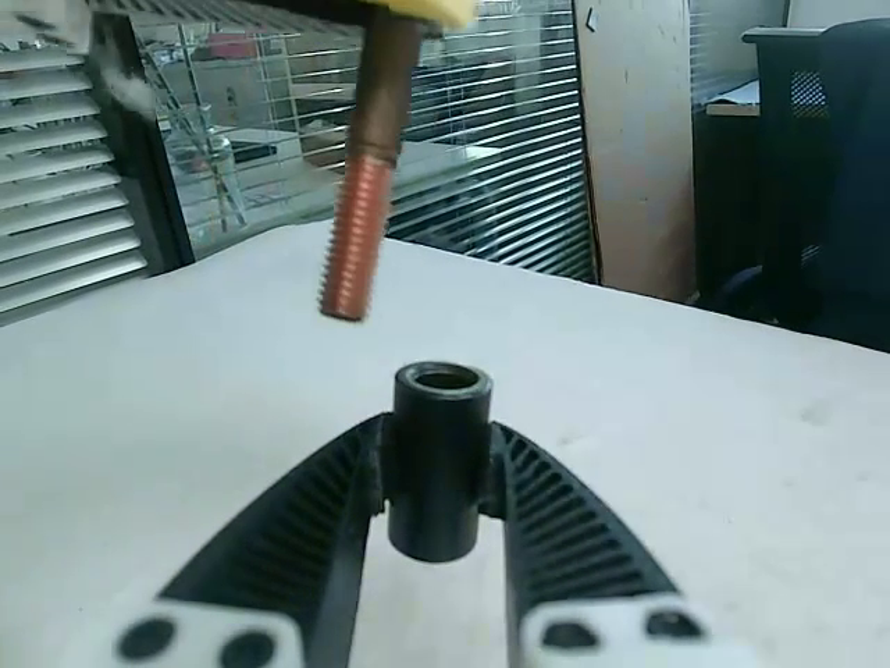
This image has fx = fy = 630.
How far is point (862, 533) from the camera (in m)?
0.285
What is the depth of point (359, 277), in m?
0.105
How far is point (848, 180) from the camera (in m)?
0.494
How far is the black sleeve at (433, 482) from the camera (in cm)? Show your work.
True span ≈ 4.1 cm
Edge pixels: (428, 561), (441, 362)
Span in the image = √((441 - 428)² + (561 - 362)²) = 199 px
Depth = focal length · true span / span in the image = 630 · 4.1 / 199 = 13.0 cm
